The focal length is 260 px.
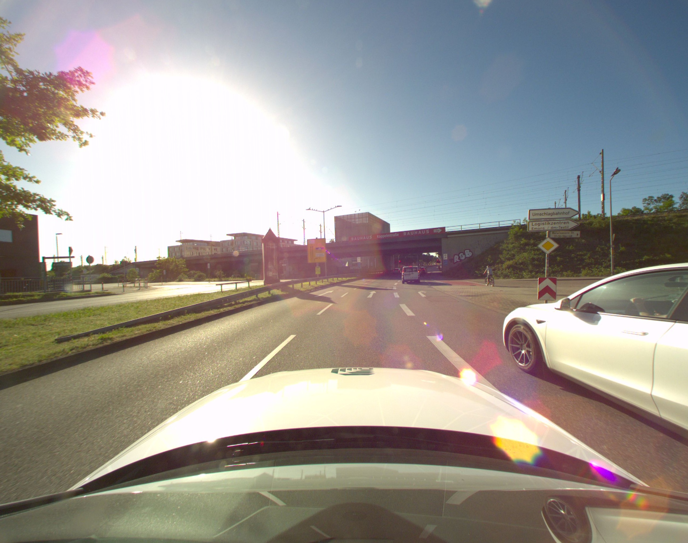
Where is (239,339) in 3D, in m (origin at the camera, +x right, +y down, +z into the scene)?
(-2.49, 1.57, 5.87)

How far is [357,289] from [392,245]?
27.7 metres

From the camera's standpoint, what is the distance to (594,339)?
2718 millimetres

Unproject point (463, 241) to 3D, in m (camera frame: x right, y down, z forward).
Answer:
(17.91, -4.42, 40.20)

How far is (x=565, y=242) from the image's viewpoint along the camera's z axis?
1180 inches

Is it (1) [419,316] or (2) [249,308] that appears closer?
(1) [419,316]

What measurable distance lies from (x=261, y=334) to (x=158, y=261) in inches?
2936

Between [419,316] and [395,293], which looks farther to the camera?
[395,293]

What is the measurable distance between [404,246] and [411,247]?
1336 millimetres

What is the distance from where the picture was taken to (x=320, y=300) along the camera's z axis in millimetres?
14103

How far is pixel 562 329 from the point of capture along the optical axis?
313 cm

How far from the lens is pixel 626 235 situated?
28050 mm

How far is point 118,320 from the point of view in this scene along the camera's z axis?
311 inches

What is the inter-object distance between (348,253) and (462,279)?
82.6ft

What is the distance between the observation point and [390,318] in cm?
846

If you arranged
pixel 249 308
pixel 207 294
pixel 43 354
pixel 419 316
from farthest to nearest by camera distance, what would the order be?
1. pixel 207 294
2. pixel 249 308
3. pixel 419 316
4. pixel 43 354

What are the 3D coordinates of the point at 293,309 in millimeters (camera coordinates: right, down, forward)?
(-2251, 1605, 10509)

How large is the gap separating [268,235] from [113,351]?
1976cm

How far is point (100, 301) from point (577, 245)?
139 ft

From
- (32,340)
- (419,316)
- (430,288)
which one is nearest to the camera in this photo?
(32,340)

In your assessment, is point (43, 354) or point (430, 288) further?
point (430, 288)

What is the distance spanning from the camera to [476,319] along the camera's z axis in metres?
8.09

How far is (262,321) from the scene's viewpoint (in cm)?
811
